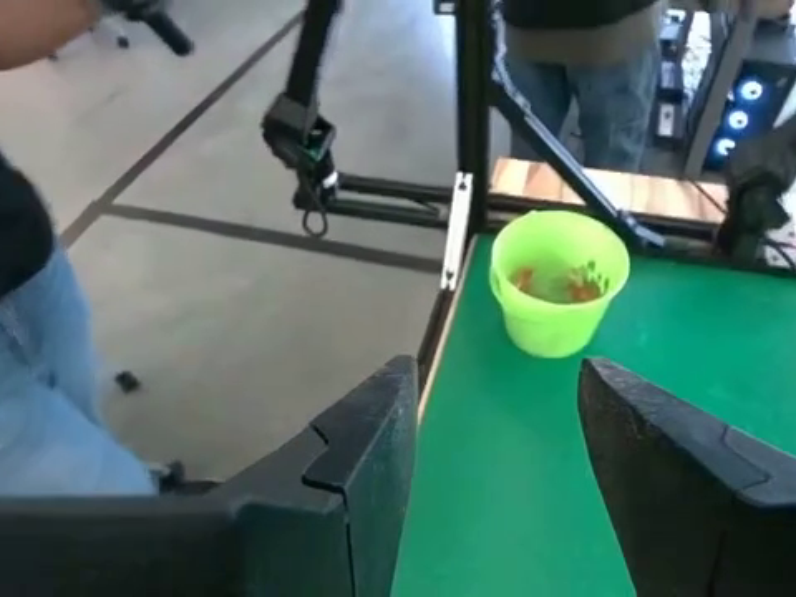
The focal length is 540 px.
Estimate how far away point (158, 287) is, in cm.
187.9
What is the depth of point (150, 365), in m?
1.652
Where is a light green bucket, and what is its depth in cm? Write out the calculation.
Position in the image: (554, 241)
Opposite edges: (513, 338), (586, 218)
Apparent span = √((586 - 513)² + (338 - 218)²) = 140 px
Real span ≈ 16.3 cm
Distance = focal length · real span / apparent span = 540 · 16.3 / 140 = 62.9 cm
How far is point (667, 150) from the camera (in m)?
1.949
